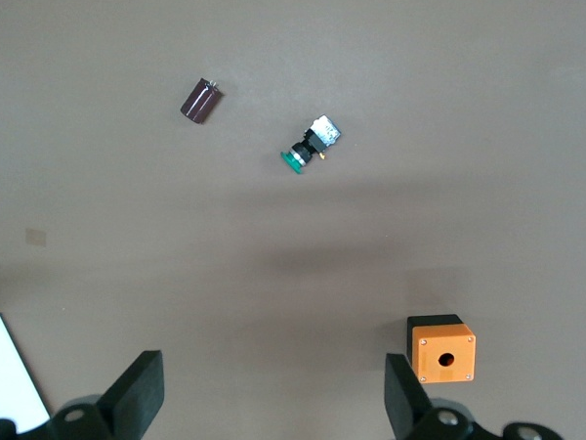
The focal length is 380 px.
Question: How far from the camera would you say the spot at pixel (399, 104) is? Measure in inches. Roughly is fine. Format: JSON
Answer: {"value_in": 20}

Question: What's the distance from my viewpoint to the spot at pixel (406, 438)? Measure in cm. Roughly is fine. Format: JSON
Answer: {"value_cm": 10}

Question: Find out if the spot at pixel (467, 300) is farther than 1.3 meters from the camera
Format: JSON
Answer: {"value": false}

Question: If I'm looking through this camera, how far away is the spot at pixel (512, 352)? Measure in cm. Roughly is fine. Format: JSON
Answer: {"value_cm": 57}

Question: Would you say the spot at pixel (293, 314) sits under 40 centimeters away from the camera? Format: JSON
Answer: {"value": false}

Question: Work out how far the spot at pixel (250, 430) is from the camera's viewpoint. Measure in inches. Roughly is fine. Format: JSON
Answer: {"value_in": 25}

